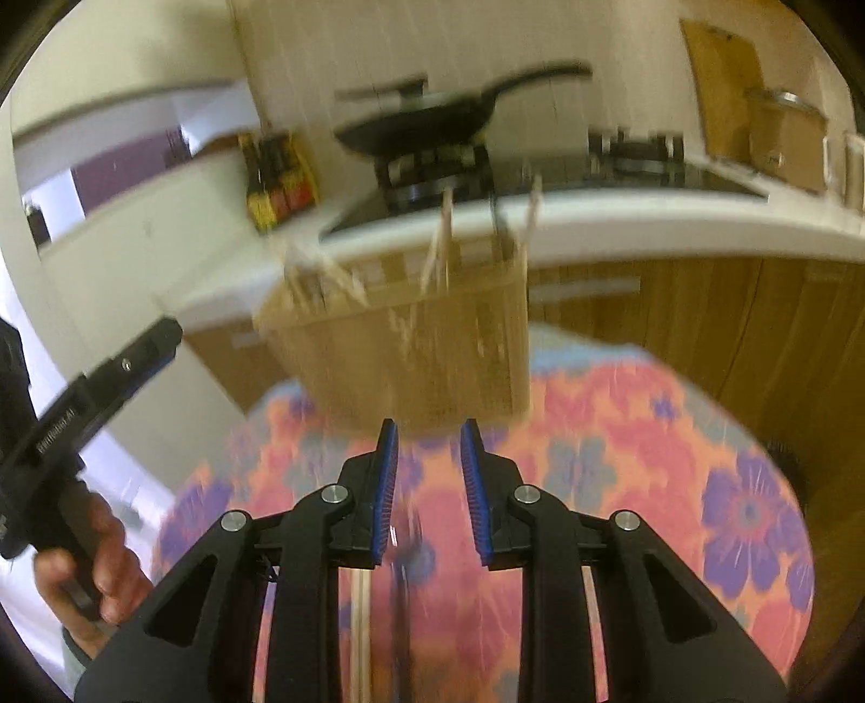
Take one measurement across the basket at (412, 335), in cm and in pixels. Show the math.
Physical size: about 15.0 cm
Opposite edges: (376, 255), (456, 426)
Size in the image = sqrt((456 - 376)^2 + (426 - 255)^2) = 189 px
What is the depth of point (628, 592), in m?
0.044
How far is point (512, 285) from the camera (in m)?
0.179
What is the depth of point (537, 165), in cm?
54.3
